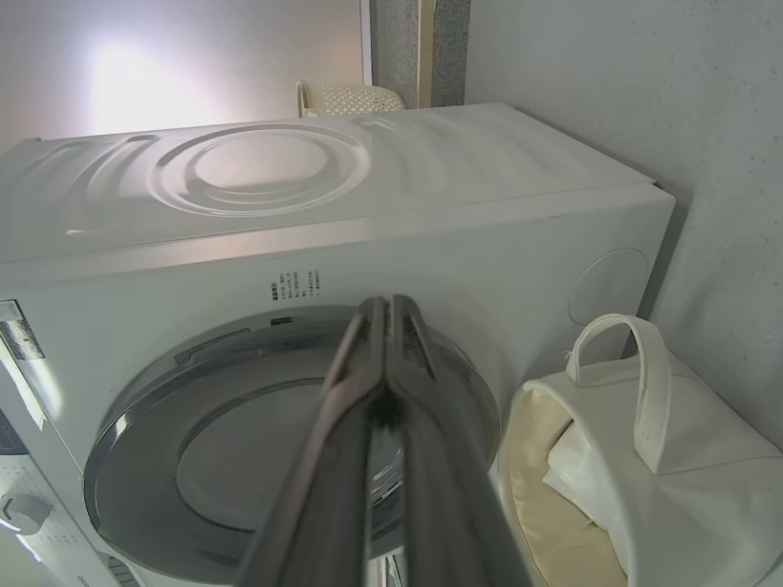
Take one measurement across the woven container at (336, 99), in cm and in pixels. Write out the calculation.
Real size ≈ 25.1 cm
Opposite edges: (297, 99), (402, 99)
Size in pixels = 402 − 297 = 105 px
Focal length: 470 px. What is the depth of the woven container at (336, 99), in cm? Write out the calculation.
Depth = focal length × real size / size in pixels = 470 × 25.1 / 105 = 112.4 cm
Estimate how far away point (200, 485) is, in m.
0.593
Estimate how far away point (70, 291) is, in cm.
41.1
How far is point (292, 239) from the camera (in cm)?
45.4
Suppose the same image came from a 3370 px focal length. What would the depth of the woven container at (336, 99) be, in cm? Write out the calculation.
Depth = focal length × real size / size in pixels = 3370 × 25.1 / 105 = 805.6 cm
